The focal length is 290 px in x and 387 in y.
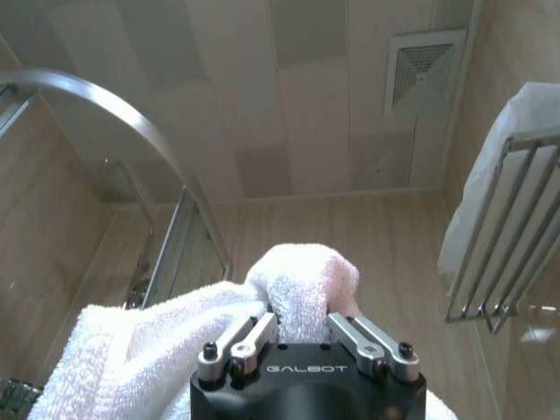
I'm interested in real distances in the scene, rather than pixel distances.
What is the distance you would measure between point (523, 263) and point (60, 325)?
1.954 m

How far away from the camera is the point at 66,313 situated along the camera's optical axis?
1539 millimetres

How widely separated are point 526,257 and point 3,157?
6.379 ft

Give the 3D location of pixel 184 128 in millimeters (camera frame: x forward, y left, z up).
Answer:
(1489, 486, 313)

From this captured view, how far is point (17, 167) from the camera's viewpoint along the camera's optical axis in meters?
1.346

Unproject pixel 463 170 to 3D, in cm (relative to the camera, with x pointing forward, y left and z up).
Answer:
(124.5, -79.8, 12.9)

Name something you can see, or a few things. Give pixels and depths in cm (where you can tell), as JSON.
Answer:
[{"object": "towel", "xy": [302, 274]}, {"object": "wall rack", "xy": [507, 228], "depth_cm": 67.9}]

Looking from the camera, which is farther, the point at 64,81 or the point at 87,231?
the point at 87,231

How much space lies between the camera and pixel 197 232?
4.208 ft

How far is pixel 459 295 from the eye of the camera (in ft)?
2.778

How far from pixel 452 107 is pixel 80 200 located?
6.427ft

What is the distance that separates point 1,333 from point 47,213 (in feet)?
1.457

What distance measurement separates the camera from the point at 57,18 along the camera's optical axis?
1.256 meters

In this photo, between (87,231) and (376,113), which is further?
(87,231)

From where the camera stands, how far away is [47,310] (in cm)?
145.0

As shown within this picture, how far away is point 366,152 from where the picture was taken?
1.459 metres

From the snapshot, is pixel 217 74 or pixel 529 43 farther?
pixel 217 74

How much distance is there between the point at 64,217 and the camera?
1557 millimetres
